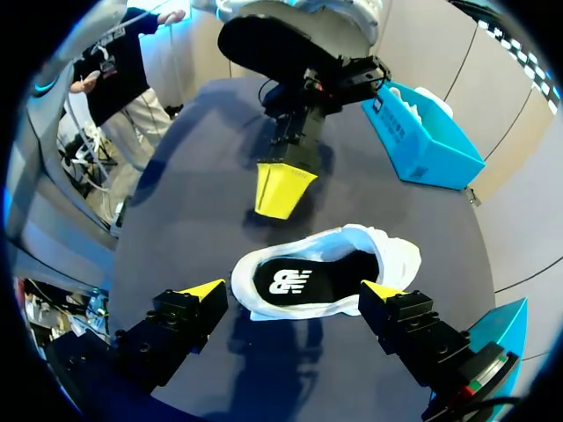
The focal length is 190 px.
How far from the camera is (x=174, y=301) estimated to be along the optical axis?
61 millimetres

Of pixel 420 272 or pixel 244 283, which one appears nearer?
pixel 244 283

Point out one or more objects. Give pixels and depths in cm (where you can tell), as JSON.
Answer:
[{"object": "printed insole", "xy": [287, 282], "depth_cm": 20.9}, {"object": "shoe", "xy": [387, 255]}]

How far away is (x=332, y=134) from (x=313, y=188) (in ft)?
0.649

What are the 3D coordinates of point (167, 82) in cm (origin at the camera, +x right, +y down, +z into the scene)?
(-137.9, -146.4, 125.6)

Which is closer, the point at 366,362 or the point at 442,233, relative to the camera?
the point at 366,362

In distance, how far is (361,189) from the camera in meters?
0.369

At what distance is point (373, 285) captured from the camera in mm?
95

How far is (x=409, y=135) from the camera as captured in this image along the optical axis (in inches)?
13.53

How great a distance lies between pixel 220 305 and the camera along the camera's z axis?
0.091 meters

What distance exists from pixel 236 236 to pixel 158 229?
0.161 metres

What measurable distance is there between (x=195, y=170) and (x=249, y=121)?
20.7cm

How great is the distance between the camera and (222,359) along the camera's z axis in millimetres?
198

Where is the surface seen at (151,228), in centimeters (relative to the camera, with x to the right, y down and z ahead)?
(-27.5, 2.3, 28.1)

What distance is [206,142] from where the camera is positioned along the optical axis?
39.8 centimetres

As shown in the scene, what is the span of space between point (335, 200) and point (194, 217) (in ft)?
0.873

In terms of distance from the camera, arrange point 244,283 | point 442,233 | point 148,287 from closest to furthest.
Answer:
point 244,283 → point 148,287 → point 442,233

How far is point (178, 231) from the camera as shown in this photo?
28.6cm
